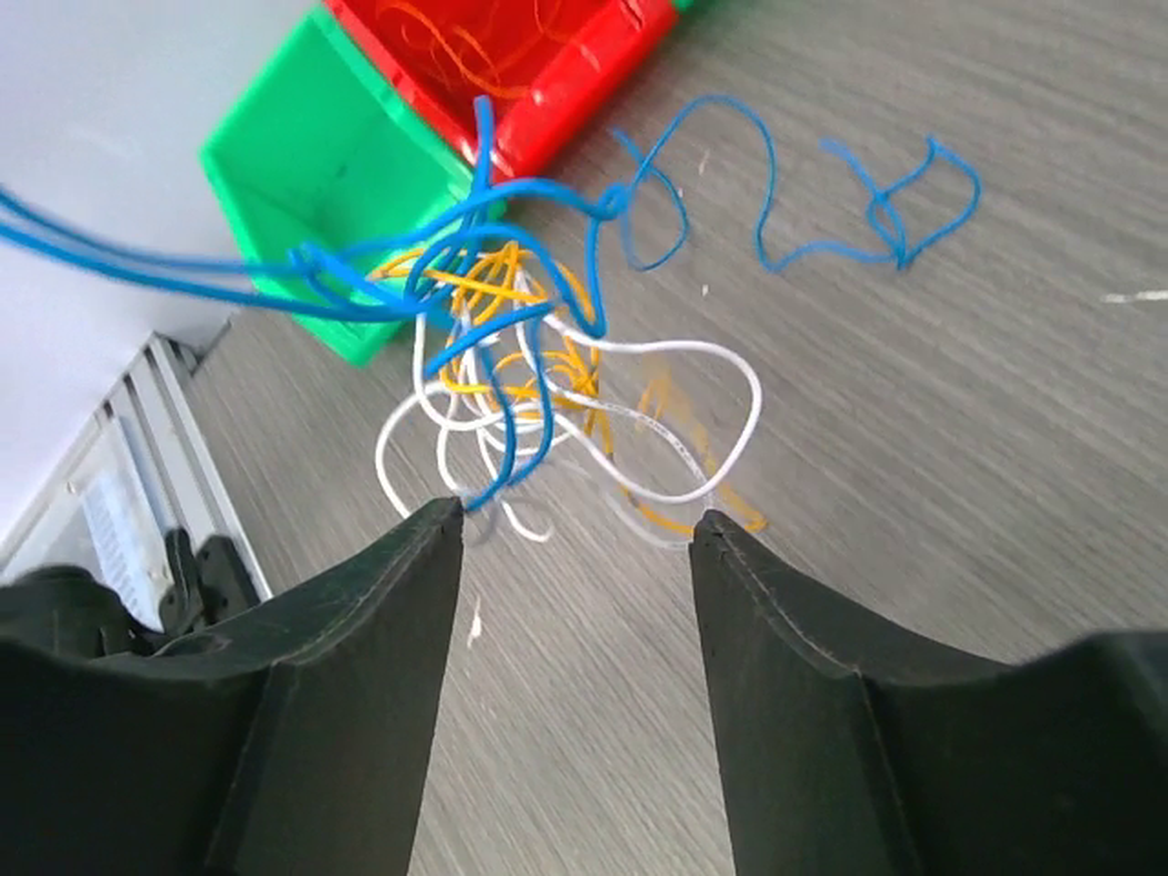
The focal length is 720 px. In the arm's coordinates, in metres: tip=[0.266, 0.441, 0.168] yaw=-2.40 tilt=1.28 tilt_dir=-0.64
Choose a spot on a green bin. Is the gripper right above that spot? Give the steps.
Green bin: pixel (322, 159)
Going straight down, the gripper lands at: (778, 603)
Gap right in the picture: about -0.266 m
Gap up in the picture: about 0.296 m
Picture right, in the arm's axes = (cos(yaw), sin(yaw)) = (cos(-2.40), sin(-2.40)) = (-0.737, -0.675)
Picture up, in the arm's axes = (-sin(yaw), cos(yaw)) = (0.675, -0.737)
Move = gap right * picture right + gap up * picture up = -0.266 * (-0.737, -0.675) + 0.296 * (0.675, -0.737) = (0.396, -0.039) m
Goal = tip + move = (0.266, 0.441) + (0.396, -0.039) = (0.662, 0.402) m
Length of the move = sqrt(0.396^2 + (-0.039)^2) = 0.398 m
Lined up (within 0.02 m)? 0.398 >= 0.02, so no
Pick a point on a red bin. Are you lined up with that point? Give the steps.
Red bin: pixel (550, 37)
Going straight down, the gripper lands at: (778, 603)
Gap right in the picture: about -0.098 m
Gap up in the picture: about 0.321 m
Picture right, in the arm's axes = (cos(yaw), sin(yaw)) = (cos(-2.40), sin(-2.40)) = (-0.737, -0.675)
Picture up, in the arm's axes = (-sin(yaw), cos(yaw)) = (0.675, -0.737)
Move = gap right * picture right + gap up * picture up = -0.098 * (-0.737, -0.675) + 0.321 * (0.675, -0.737) = (0.289, -0.170) m
Goal = tip + move = (0.266, 0.441) + (0.289, -0.170) = (0.555, 0.271) m
Length of the move = sqrt(0.289^2 + (-0.170)^2) = 0.335 m
Lined up (within 0.02 m)? 0.335 >= 0.02, so no
